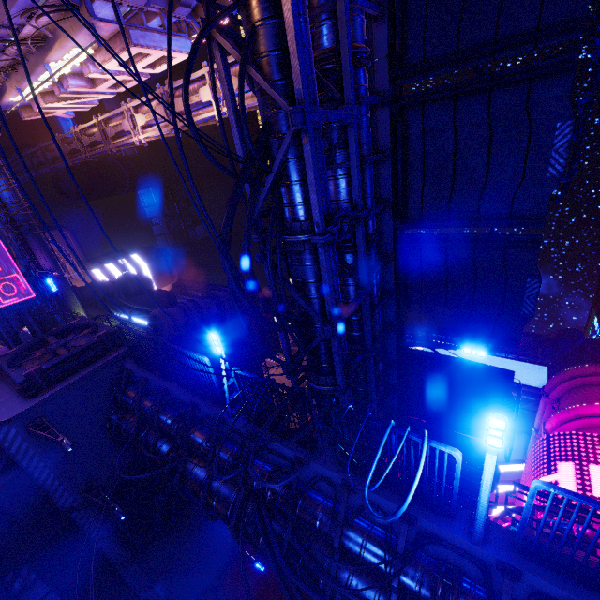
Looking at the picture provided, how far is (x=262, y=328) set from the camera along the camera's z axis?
98.7 feet

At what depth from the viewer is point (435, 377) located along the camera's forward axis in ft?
43.3

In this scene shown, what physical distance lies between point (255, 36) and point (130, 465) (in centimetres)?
2071

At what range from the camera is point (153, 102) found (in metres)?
22.3

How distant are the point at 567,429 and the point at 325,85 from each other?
29.3 meters

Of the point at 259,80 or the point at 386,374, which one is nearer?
the point at 259,80

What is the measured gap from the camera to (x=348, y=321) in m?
11.4

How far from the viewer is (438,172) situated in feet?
31.3

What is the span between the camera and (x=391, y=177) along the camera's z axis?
988cm

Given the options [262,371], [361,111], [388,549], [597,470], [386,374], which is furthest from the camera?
[262,371]

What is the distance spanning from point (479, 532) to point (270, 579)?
2380 centimetres

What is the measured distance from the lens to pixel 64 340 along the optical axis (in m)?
15.7

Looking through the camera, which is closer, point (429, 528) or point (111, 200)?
point (429, 528)

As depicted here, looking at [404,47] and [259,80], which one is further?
[404,47]

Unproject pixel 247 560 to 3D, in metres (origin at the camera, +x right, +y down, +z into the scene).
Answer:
(-4.21, 20.66, 23.83)

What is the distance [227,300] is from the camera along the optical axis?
86.9ft

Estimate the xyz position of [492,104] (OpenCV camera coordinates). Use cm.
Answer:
(522, -530, 813)

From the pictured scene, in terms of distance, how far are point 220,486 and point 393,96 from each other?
45.8 feet

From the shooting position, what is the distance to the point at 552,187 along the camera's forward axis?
26.8ft

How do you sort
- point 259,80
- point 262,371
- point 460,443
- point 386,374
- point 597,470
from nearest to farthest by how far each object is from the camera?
point 259,80 → point 386,374 → point 460,443 → point 597,470 → point 262,371

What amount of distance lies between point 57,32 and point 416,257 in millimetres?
17876

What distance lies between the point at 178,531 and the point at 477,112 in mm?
27059

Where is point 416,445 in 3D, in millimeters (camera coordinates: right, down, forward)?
(3301, 4123, 8484)
